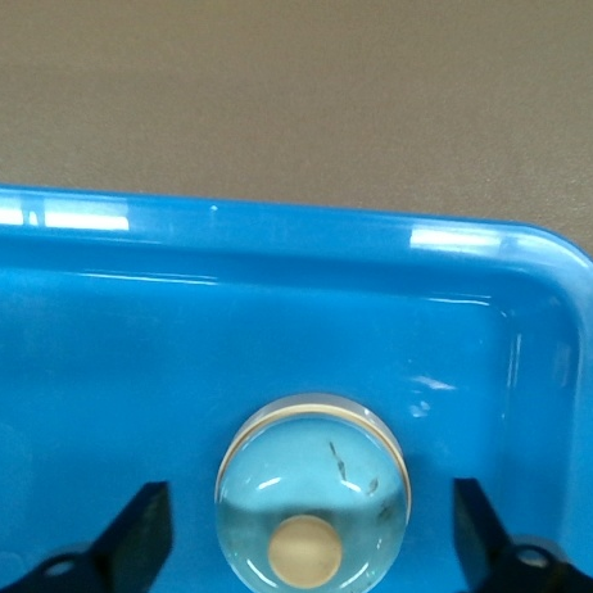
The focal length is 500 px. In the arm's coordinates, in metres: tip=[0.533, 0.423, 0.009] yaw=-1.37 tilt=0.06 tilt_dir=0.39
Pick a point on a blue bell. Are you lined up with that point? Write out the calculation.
Blue bell: at (315, 496)
Spot straight below the gripper: (311, 490)
Gap right in the image ≈ 0.003 m
Gap up in the image ≈ 0.010 m
Image right, in the arm's axes = (cos(yaw), sin(yaw)) = (cos(-1.37), sin(-1.37)) = (0.199, -0.980)
Image up, in the arm's axes = (-sin(yaw), cos(yaw)) = (0.980, 0.199)
Move = gap right · image right + gap up · image up = 0.003 · (0.199, -0.980) + 0.010 · (0.980, 0.199) = (0.010, -0.001) m
New position = tip + move = (0.533, 0.423) + (0.010, -0.001) = (0.543, 0.422) m
Distance to move = √(0.010² + (-0.001)²) = 0.010 m
Lined up (within 0.02 m)? 0.010 < 0.02, so yes
